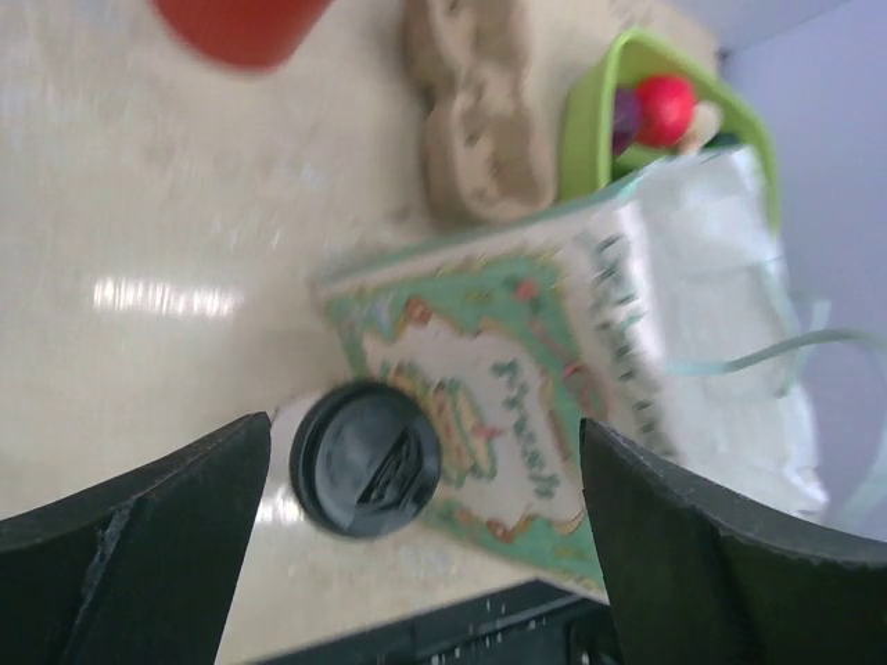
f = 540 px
grip width for the black lid (cm):
8.4
